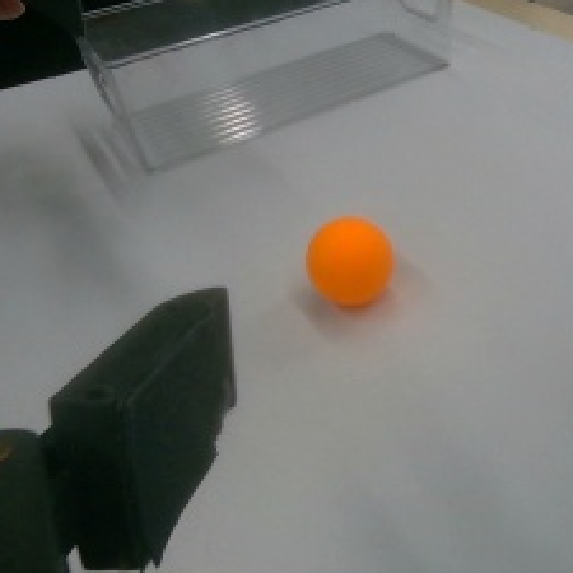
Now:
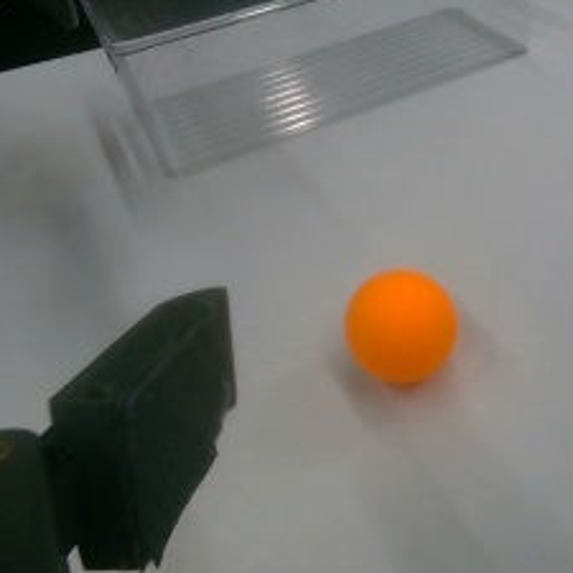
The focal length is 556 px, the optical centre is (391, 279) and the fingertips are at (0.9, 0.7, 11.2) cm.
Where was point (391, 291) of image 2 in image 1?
[341, 233]
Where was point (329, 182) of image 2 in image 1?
[286, 170]
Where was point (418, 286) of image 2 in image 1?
[362, 229]
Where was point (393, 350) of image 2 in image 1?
[344, 275]
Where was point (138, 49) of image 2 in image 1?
[125, 62]
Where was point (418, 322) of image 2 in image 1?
[362, 256]
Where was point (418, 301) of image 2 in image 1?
[362, 240]
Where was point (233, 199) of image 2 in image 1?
[205, 188]
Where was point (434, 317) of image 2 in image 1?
[374, 252]
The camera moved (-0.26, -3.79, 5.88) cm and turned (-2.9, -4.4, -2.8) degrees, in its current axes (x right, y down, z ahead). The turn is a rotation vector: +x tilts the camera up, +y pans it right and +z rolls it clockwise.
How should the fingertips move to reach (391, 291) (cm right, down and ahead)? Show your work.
Match in image 1: (341, 233)
Lens distortion: small
Without the rotation = (341, 233) rotated by (2.9, 4.4, 2.8) degrees = (387, 203)
Disparity in y = 203 - 291 = -88 px
Pixels from centre = 203 - 279 = -76 px
Depth = (focal length × move down - pixels from centre × move ahead) / disparity = (556 × (-3.79) - (-76) × 5.88) / (-88) = (-2107.24 - (-446.88)) / (-88) = -1660.36 / (-88) = 18.9 cm
Right of the camera = (x - centre x) × depth / focal length = (391 - 391) × 18.9 / 556 = 0.0 cm
Down from the camera = (y - centre y) × depth / focal length = (291 - 279) × 18.9 / 556 = 0.4 cm
Offset = (right, down, depth) - fingertips = (0.0, 0.4, 18.9) - (0.9, 0.7, 11.2) = (-0.9, -0.3, 7.7) cm
Between the fingers? no
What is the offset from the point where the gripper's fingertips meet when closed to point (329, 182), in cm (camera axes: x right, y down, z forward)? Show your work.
Match in image 1: (286, 170)
Lens distortion: small
Without the rotation = (286, 170) rotated by (2.9, 4.4, 2.8) degrees = (335, 138)
Disparity in y = 138 - 182 = -44 px
Pixels from centre = 138 - 279 = -141 px
Depth = (focal length × move down - pixels from centre × move ahead) / disparity = (556 × (-3.79) - (-141) × 5.88) / (-44) = (-2107.24 - (-829.08)) / (-44) = -1278.16 / (-44) = 29.0 cm
Right of the camera = (x - centre x) × depth / focal length = (329 - 391) × 29.0 / 556 = -3.2 cm
Down from the camera = (y - centre y) × depth / focal length = (182 - 279) × 29.0 / 556 = -5.1 cm
Offset = (right, down, depth) - fingertips = (-3.2, -5.1, 29.0) - (0.9, 0.7, 11.2) = (-4.1, -5.8, 17.8) cm
Between the fingers? no
